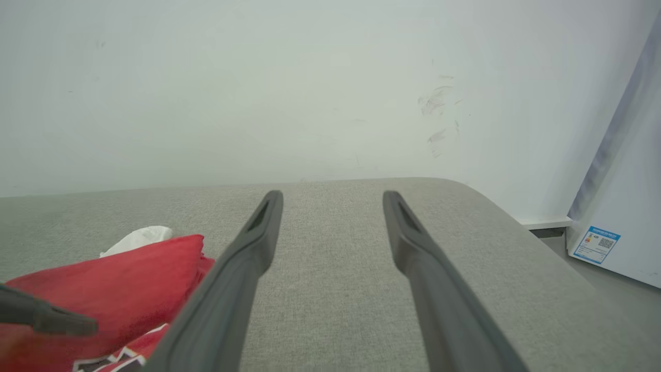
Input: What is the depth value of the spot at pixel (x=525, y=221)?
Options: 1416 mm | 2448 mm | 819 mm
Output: 819 mm
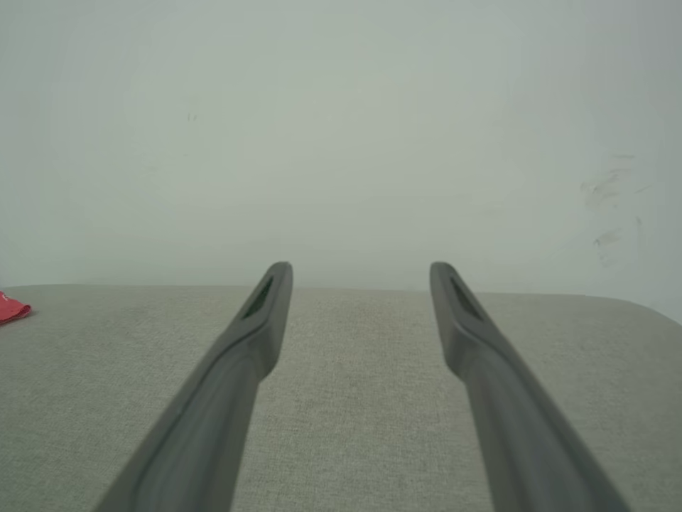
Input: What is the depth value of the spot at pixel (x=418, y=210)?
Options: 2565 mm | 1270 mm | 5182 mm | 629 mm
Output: 629 mm
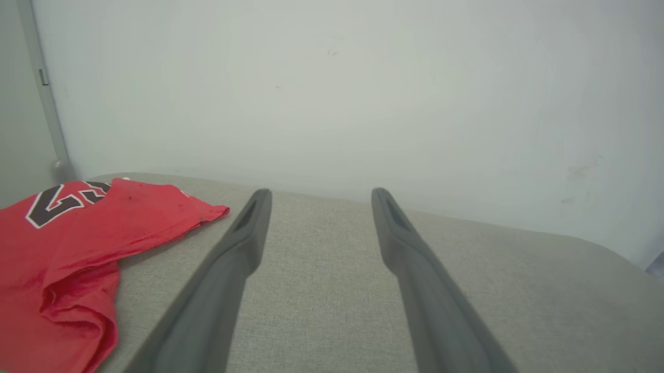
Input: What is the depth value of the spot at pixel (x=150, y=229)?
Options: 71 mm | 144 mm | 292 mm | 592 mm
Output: 292 mm
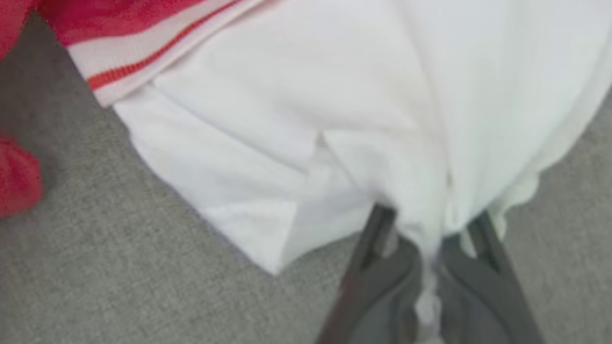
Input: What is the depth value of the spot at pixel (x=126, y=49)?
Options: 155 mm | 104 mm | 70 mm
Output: 155 mm
